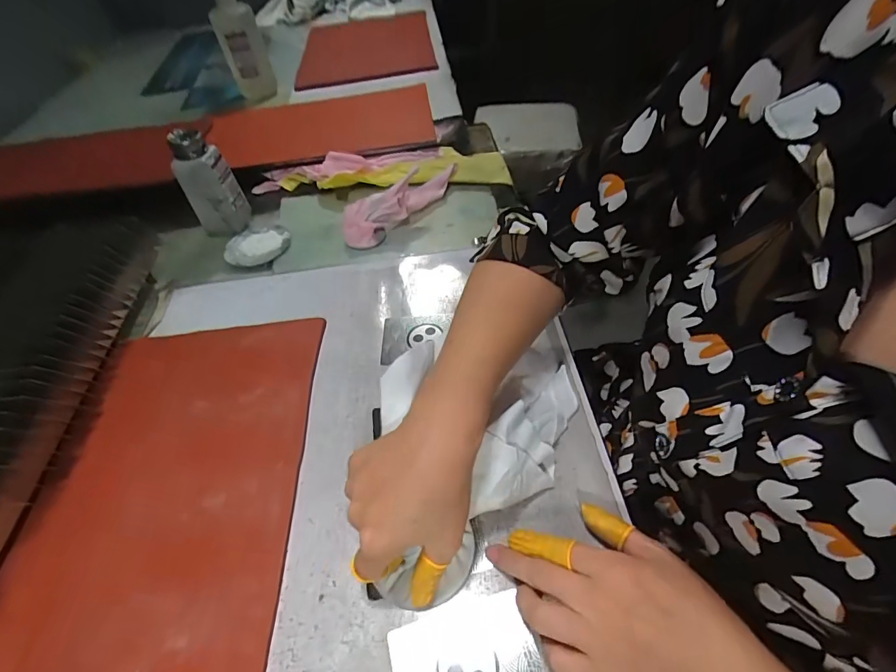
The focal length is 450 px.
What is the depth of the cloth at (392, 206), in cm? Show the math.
Endpoints: (342, 229), (456, 166)
True span: about 17.1 cm
Apparent span = sqrt((456 - 342)^2 + (229 - 166)^2) = 130 px
Distance from the camera = focal length * true span / apparent span = 450 * 17.1 / 130 = 59.2 cm
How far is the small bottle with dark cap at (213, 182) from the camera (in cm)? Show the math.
Endpoints: (178, 128), (235, 234)
True span: about 15.4 cm
Apparent span = sqrt((235 - 178)^2 + (234 - 128)^2) = 120 px
Distance from the camera = focal length * true span / apparent span = 450 * 15.4 / 120 = 57.8 cm
